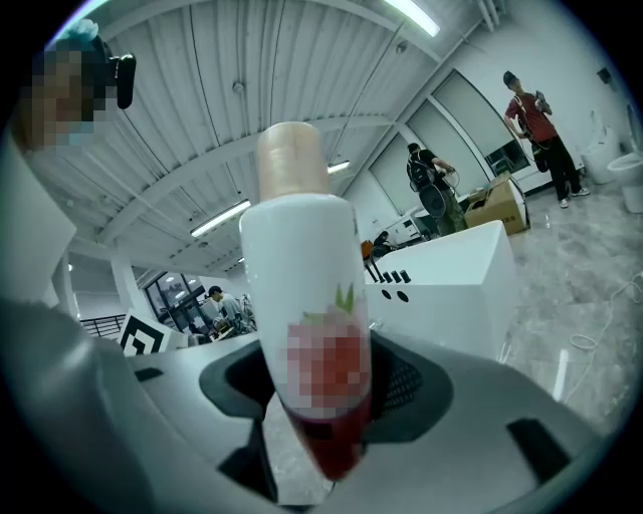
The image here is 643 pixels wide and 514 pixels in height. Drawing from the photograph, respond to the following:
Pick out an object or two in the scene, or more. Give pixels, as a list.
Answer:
- bottle [307, 270]

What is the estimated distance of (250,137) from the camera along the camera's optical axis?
1634 mm

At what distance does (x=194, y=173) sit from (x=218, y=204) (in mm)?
1119

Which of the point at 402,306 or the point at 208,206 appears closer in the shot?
the point at 402,306

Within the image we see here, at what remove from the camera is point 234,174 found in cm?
211.5

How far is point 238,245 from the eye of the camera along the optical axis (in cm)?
474.6

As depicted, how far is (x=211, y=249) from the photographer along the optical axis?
12.285 ft

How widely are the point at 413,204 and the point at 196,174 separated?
469.1cm

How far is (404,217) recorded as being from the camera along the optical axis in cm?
357.6

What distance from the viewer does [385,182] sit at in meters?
4.112

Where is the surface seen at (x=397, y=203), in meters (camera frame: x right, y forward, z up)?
(2.210, 4.163, 1.613)

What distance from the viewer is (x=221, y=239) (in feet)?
12.075

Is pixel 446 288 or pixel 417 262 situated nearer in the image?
pixel 446 288

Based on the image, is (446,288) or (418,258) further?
(418,258)

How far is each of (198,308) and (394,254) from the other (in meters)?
8.676

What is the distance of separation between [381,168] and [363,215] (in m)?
1.881

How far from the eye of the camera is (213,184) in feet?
6.521

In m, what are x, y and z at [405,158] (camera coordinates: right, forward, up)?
(2.070, 3.182, 2.509)
